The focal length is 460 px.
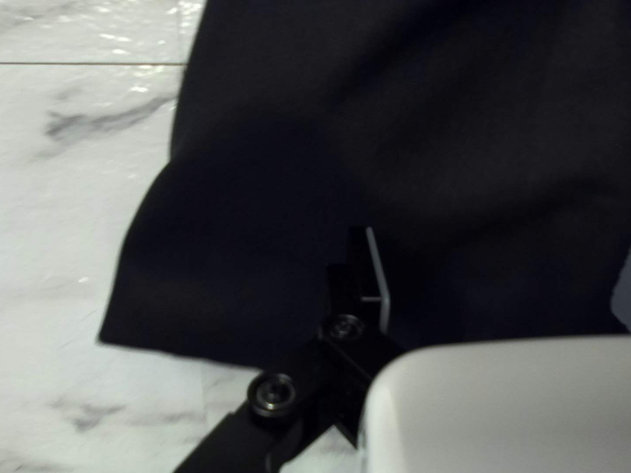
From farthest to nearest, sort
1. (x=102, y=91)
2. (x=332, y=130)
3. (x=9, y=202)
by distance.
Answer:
(x=9, y=202) → (x=102, y=91) → (x=332, y=130)

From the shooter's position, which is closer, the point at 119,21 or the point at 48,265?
the point at 119,21

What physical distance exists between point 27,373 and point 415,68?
267 millimetres

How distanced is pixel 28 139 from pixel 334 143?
149mm

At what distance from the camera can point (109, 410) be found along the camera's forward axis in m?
0.268

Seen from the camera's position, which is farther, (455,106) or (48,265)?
(48,265)

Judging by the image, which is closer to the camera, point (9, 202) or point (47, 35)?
point (47, 35)

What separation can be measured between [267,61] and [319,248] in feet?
0.258

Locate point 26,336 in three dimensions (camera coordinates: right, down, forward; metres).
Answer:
(-0.163, 0.056, 0.256)

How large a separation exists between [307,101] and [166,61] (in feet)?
0.229

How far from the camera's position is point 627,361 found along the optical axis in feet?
0.253

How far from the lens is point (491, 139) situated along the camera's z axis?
186mm

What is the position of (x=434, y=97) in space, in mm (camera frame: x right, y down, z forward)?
(47, -55, 184)

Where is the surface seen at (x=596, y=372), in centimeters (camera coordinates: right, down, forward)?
(4.5, 2.2, 7.5)

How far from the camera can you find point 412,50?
0.180 meters

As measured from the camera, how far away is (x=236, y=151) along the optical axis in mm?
187

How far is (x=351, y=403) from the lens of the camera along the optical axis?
108mm

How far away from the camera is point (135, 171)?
219 millimetres

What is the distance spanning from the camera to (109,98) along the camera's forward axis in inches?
8.21

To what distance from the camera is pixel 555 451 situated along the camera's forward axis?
0.207 feet

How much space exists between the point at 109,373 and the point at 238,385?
2.95 inches

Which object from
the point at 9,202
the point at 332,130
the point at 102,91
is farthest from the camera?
the point at 9,202

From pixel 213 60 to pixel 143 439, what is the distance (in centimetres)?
22.1
